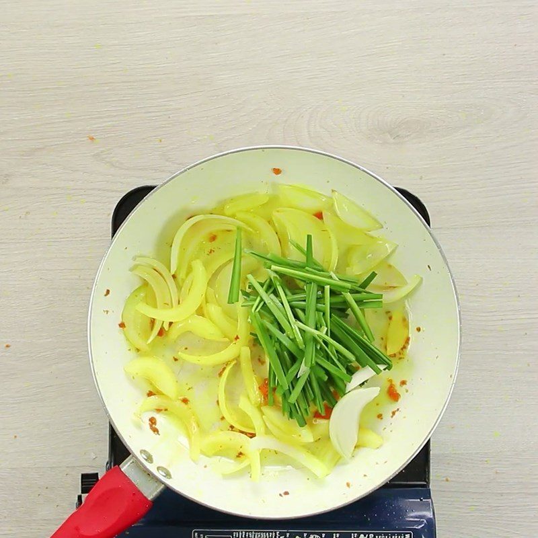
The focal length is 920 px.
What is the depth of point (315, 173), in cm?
69.6
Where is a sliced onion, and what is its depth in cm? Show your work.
Pixel: (188, 226)
Edges: (170, 251), (228, 216)
Apparent size = √((228 - 170)² + (251 - 216)²) = 68 px
True size ≈ 5.3 cm
Depth = focal length · true size / apparent size = 920 · 5.3 / 68 = 71.7 cm
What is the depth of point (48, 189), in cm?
76.9
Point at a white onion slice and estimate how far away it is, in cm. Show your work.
Pixel: (349, 419)
Edges: (336, 450), (361, 389)
Apparent size = √((361 - 336)² + (450 - 389)²) = 66 px
True size ≈ 5.1 cm
Depth = focal length · true size / apparent size = 920 · 5.1 / 66 = 71.1 cm
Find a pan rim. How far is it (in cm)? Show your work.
Pixel: (316, 152)
Edges: (208, 508), (337, 155)
Apparent size = √((337 - 208)² + (508 - 155)²) = 376 px
True size ≈ 26.7 cm
Depth = focal length · true size / apparent size = 920 · 26.7 / 376 = 65.3 cm
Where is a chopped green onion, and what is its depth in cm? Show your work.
Pixel: (235, 271)
Edges: (232, 302), (239, 228)
Apparent size = √((239 - 232)² + (302 - 228)²) = 74 px
True size ≈ 5.8 cm
Depth = focal length · true size / apparent size = 920 · 5.8 / 74 = 72.1 cm
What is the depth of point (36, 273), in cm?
76.5
